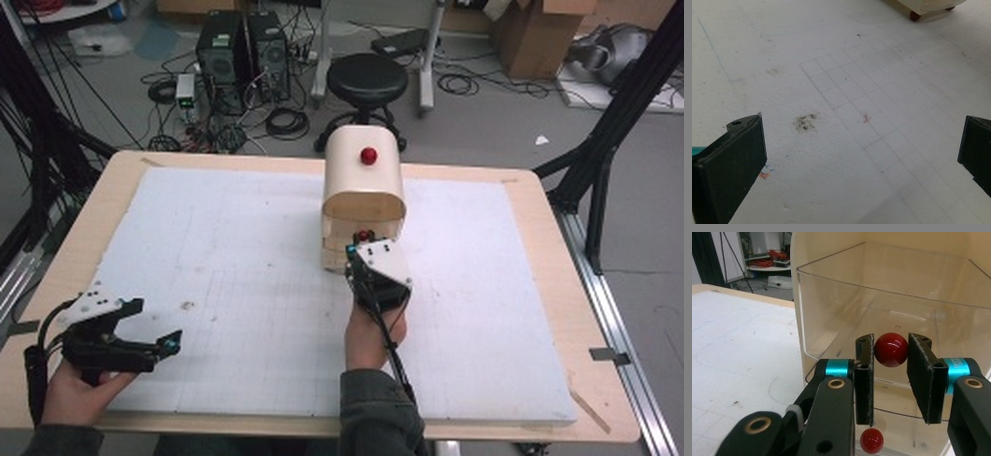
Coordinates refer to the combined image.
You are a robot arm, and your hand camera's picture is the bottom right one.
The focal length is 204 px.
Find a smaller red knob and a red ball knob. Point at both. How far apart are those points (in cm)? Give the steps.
Smaller red knob: pixel (872, 440), depth: about 14.2 cm
Red ball knob: pixel (890, 349), depth: about 10.0 cm
Gap across the image: about 6.6 cm
Depth gap = 14.2 - 10.0 = 4.2 cm
Distance = sqrt(gap across the image^2 + depth gap^2) = sqrt(6.6^2 + 4.2^2) = 7.8 cm
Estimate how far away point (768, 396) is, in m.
0.235
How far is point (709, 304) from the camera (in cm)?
41.4
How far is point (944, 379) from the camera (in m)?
0.076
